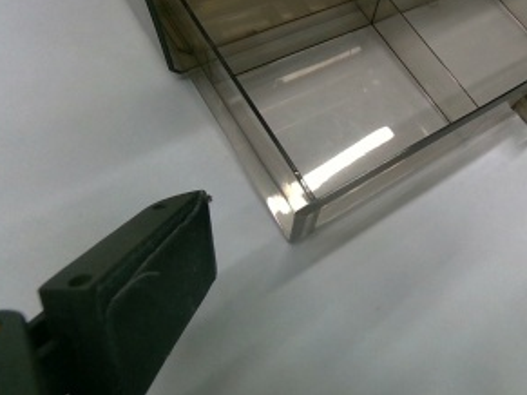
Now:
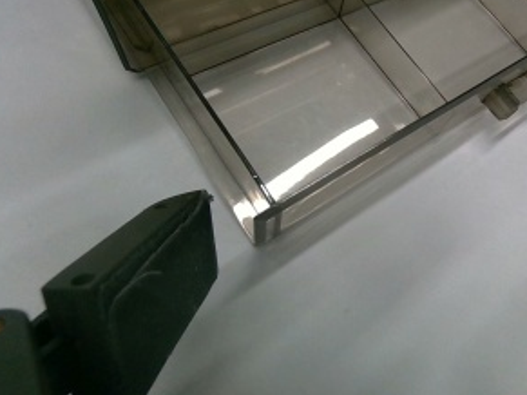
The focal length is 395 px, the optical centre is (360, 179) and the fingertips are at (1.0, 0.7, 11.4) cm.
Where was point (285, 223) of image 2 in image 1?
[321, 220]
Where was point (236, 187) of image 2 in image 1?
[272, 184]
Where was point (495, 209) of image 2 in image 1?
[523, 213]
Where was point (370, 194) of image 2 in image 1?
[401, 195]
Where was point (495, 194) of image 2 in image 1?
[523, 199]
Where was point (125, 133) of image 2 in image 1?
[168, 131]
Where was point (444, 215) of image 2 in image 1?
[472, 218]
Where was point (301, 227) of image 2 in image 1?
[336, 224]
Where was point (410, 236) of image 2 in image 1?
[438, 237]
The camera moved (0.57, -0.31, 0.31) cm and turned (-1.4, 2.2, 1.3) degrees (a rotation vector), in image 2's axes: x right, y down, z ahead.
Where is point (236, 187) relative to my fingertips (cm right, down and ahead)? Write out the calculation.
In image 1: (272, 184)
Lens distortion: small
With the camera's turn undone = (272, 184) rotated by (1.4, -2.2, -1.3) degrees = (256, 177)
Disparity in x = 256 - 236 = 20 px
Pixels from centre = 256 - 360 = -104 px
Depth = (focal length · move right - pixels from centre · move ahead) / disparity = (395 · 0.57 - (-104) · 0.31) / 20 = (225.15 - (-32.24)) / 20 = 257.39 / 20 = 12.9 cm
Right of the camera = (x - centre x) · depth / focal length = (236 - 360) · 12.9 / 395 = -4.0 cm
Down from the camera = (y - centre y) · depth / focal length = (187 - 179) · 12.9 / 395 = 0.3 cm
From the fingertips = (right, down, depth) - fingertips = (-4.0, 0.3, 12.9) - (1.0, 0.7, 11.4) = (-5.0, -0.4, 1.5) cm
Between the fingers? no
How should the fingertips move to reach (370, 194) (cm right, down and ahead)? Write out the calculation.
In image 1: (401, 195)
Lens distortion: small
With the camera's turn undone = (401, 195) rotated by (1.4, -2.2, -1.3) degrees = (386, 185)
Disparity in x = 386 - 370 = 16 px
Pixels from centre = 386 - 360 = 26 px
Depth = (focal length · move right - pixels from centre · move ahead) / disparity = (395 · 0.57 - 26 · 0.31) / 16 = (225.15 - 8.06) / 16 = 217.09 / 16 = 13.6 cm
Right of the camera = (x - centre x) · depth / focal length = (370 - 360) · 13.6 / 395 = 0.3 cm
Down from the camera = (y - centre y) · depth / focal length = (194 - 179) · 13.6 / 395 = 0.5 cm
From the fingertips = (right, down, depth) - fingertips = (0.3, 0.5, 13.6) - (1.0, 0.7, 11.4) = (-0.7, -0.2, 2.2) cm
Between the fingers? no
